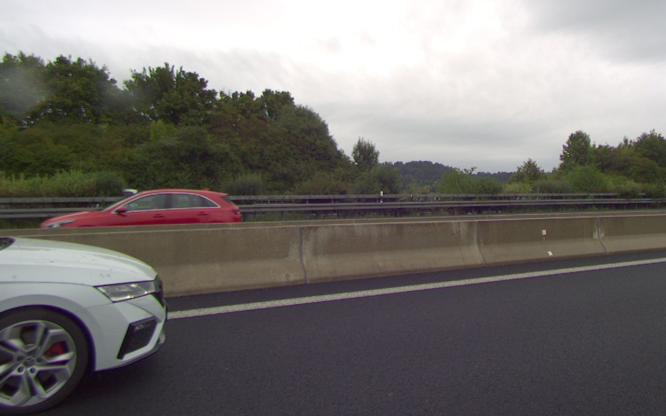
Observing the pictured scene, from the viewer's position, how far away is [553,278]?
7417 mm

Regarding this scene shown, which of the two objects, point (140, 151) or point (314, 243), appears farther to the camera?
point (140, 151)

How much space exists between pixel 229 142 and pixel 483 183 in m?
24.9

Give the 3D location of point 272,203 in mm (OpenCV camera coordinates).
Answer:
(-1502, -120, 12624)

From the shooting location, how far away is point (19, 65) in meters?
42.7

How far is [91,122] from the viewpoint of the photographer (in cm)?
4370

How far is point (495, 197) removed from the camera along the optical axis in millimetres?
29836

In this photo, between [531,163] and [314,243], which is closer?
[314,243]

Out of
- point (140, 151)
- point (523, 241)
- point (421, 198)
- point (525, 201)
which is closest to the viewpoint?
point (523, 241)

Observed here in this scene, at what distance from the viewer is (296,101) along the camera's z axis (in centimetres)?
5491

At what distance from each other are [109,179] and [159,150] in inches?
827

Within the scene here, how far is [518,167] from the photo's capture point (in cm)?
7574

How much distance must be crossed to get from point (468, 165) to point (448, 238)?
23.5 meters

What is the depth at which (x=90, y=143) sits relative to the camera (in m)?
41.6

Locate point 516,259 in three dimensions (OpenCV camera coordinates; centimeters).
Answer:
(347, 94, 923)

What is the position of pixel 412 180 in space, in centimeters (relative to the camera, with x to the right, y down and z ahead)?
(480, -156, 2946)

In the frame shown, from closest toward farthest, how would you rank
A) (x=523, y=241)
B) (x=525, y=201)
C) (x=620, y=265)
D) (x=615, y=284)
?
1. (x=615, y=284)
2. (x=620, y=265)
3. (x=523, y=241)
4. (x=525, y=201)

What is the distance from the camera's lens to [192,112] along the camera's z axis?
158 ft

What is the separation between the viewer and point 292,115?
173ft

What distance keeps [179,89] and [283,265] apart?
4574 centimetres

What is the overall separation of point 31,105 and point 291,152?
22.0 metres

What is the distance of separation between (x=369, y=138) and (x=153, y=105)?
23.3 m

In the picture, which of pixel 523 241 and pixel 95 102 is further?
pixel 95 102
